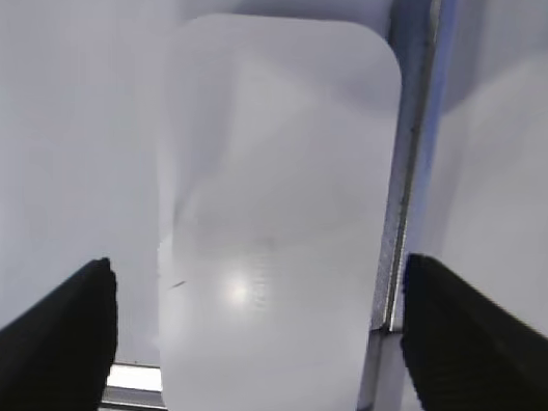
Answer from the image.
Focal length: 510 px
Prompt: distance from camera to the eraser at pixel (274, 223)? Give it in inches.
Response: Approx. 5.4 inches

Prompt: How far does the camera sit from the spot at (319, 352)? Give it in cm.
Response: Approx. 15.2 centimeters

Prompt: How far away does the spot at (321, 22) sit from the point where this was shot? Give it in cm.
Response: Approx. 12.5 centimeters

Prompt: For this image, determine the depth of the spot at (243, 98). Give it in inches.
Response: Approx. 5.1 inches

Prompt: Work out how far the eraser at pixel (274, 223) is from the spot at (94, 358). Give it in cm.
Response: Approx. 5.5 centimeters

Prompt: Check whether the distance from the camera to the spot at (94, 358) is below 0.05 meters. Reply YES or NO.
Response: NO

